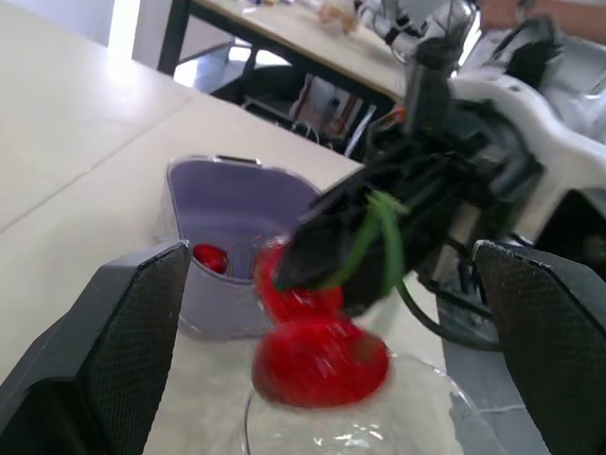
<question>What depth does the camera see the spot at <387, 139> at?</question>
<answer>about 6.2 inches</answer>
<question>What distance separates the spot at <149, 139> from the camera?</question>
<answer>about 19.5 inches</answer>
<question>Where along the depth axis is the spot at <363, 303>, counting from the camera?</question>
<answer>about 5.1 inches</answer>
